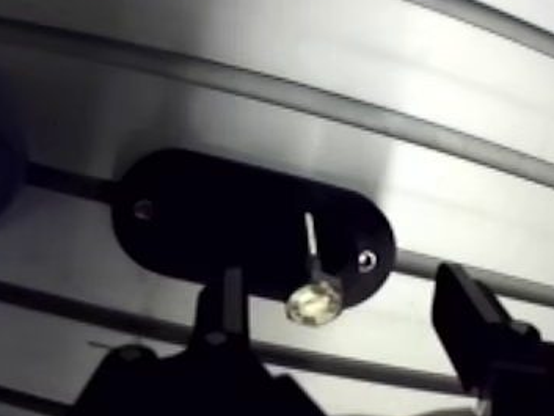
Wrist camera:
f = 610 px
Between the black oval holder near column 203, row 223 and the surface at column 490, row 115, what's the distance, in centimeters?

11.5 cm.

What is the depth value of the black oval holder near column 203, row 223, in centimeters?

20.8 cm.

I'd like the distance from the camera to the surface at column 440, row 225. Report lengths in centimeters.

22.8 cm.

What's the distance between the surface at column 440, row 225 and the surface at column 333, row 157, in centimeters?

5.1 cm.

